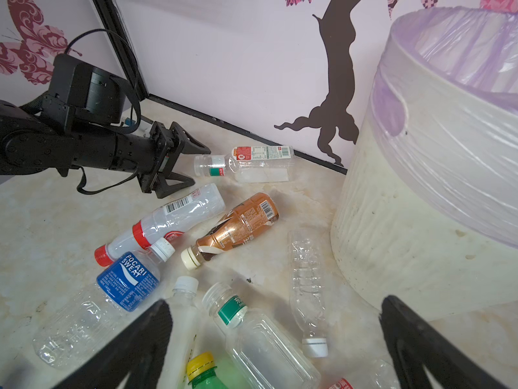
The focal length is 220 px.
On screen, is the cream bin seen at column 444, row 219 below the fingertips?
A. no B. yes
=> A
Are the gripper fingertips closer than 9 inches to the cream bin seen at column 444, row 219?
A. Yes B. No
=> A
